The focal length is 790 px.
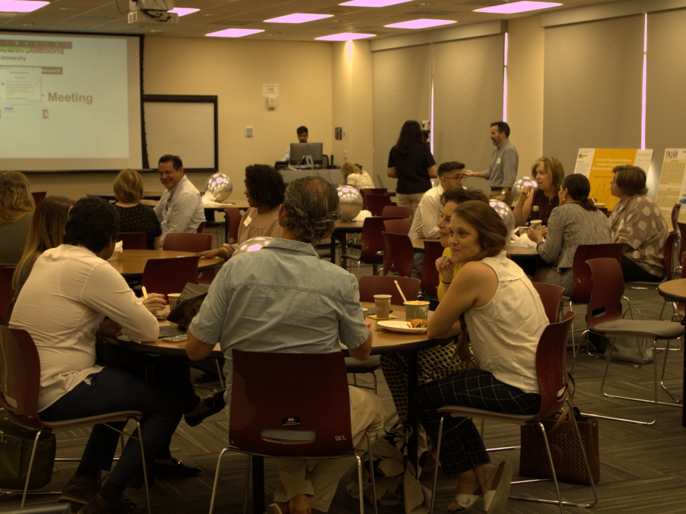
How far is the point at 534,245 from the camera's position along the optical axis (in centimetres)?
552

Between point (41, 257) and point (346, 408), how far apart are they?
129 centimetres

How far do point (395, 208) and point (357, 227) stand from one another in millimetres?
1103

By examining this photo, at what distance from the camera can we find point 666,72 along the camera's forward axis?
982 centimetres

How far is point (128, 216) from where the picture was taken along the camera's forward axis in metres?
5.76

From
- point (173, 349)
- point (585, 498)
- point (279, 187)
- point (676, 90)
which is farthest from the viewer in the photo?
point (676, 90)

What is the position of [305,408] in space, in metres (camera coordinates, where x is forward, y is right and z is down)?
(2.41, -0.12, 0.46)

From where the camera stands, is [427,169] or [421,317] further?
[427,169]

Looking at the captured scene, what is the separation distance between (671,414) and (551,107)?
7.69m

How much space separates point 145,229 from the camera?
19.0 ft

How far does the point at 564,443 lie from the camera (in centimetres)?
337

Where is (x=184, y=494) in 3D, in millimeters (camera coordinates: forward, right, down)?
(3363, -673, 1007)

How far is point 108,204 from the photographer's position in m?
2.97

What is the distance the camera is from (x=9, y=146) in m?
13.2

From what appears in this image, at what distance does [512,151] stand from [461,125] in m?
3.51

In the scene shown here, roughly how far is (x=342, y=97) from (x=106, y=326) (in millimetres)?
13211

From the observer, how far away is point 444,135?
13.4 m

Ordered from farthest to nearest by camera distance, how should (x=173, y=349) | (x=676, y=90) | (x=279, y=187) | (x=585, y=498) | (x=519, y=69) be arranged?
(x=519, y=69), (x=676, y=90), (x=279, y=187), (x=585, y=498), (x=173, y=349)

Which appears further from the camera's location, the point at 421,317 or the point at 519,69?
the point at 519,69

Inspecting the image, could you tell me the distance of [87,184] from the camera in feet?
46.0

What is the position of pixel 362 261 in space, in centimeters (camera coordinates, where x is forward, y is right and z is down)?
(713, 17, 4)

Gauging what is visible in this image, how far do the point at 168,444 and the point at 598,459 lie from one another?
186cm

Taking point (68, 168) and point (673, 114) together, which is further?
point (68, 168)
